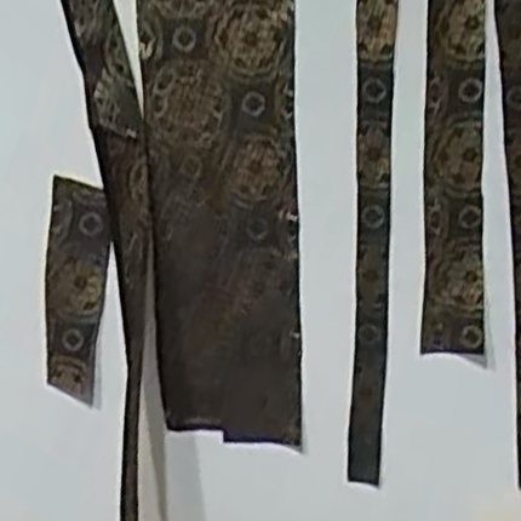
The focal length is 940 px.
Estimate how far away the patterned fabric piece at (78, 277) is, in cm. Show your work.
Opposite edges: (84, 182), (65, 393)
Real span ≈ 16.8 cm
Span in pixels = √((84 − 65)² + (393 − 182)²) = 212 px
Distance from the camera = focal length × real span ÷ span in pixels = 940 × 16.8 ÷ 212 = 74.5 cm
